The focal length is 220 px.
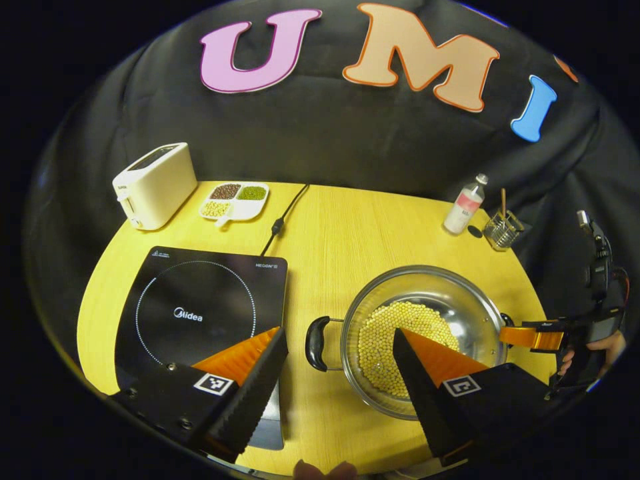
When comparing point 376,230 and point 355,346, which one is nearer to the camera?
point 355,346

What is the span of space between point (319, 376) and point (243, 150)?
56.6cm

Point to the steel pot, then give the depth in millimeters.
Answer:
(471, 323), 262 millimeters

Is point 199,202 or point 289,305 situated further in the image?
point 199,202

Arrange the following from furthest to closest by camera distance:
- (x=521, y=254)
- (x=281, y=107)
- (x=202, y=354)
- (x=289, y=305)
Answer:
(x=521, y=254), (x=281, y=107), (x=289, y=305), (x=202, y=354)

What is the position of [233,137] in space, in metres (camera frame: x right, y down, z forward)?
(-0.223, -0.290, 0.448)

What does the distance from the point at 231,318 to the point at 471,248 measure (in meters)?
0.549

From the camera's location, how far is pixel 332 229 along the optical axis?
454 mm

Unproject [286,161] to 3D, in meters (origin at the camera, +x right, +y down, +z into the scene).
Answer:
(-0.090, -0.227, 0.509)

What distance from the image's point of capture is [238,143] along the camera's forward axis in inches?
18.20

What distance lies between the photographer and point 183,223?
426 millimetres

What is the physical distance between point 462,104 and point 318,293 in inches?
22.10

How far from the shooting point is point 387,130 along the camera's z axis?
0.414 metres

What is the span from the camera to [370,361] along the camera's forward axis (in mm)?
235

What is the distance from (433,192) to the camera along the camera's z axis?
0.550 m

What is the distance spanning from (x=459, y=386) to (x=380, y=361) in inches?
8.41

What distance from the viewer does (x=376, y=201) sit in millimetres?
545

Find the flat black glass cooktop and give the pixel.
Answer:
(201, 307)

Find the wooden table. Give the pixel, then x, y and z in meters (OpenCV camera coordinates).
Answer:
(354, 227), at (0.075, -0.033, 0.465)

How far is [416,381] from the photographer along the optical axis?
8.2 centimetres
